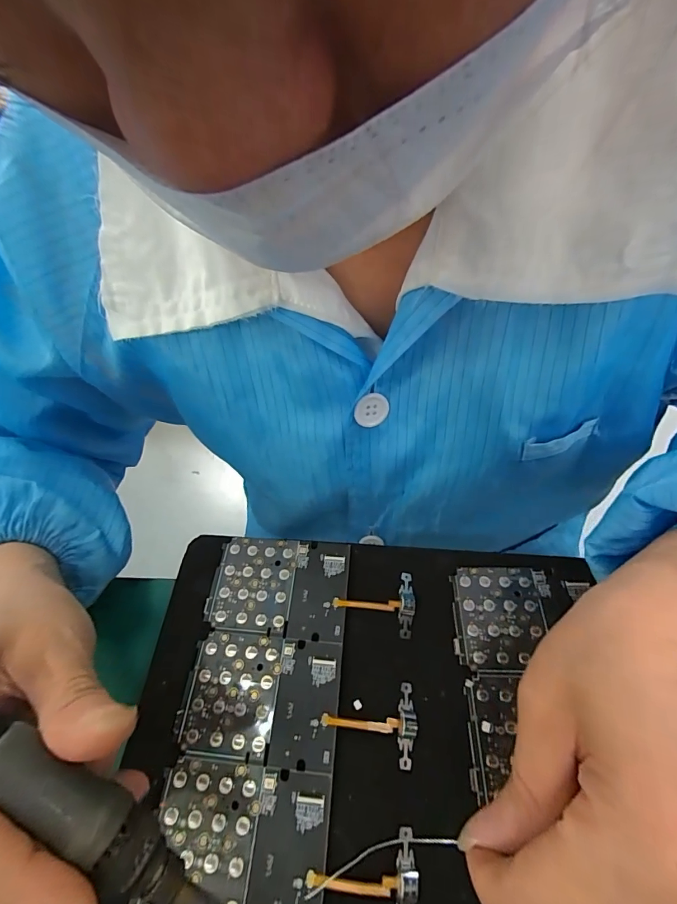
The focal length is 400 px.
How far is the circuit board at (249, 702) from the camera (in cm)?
20.5
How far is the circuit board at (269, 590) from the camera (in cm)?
23.5
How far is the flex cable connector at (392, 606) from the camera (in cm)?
23.0
